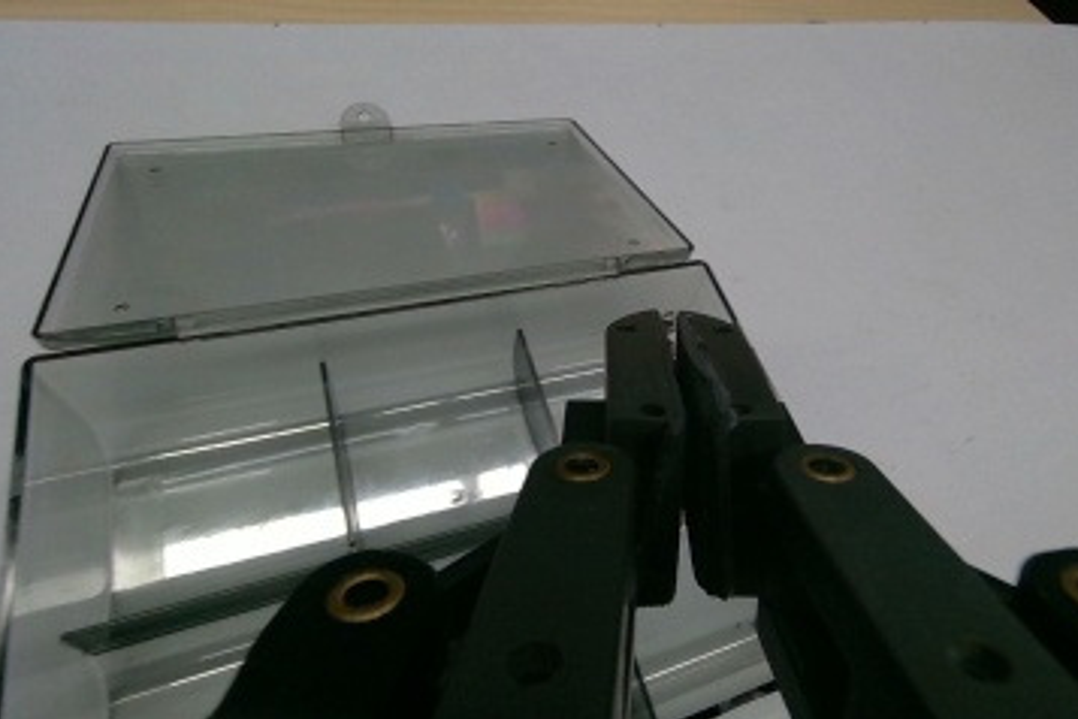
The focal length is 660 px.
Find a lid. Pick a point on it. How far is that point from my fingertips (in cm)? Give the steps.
Where the fingertips would meet: at (684, 400), depth ≈ 11.2 cm
Lid: at (360, 219), depth ≈ 24.5 cm
Ahead = object depth − fingertip depth = 24.5 − 11.2 = 13.3 cm
Right of the fingertips ≈ -10.9 cm
Down from the fingertips ≈ -6.0 cm
Straight-line distance = √(ahead² + right² + down²) = √(13.3² + (-10.9)² + (-6.0)²) = 18.2 cm
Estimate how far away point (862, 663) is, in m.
0.056
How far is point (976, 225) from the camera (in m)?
0.333
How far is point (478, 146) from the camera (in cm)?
28.1
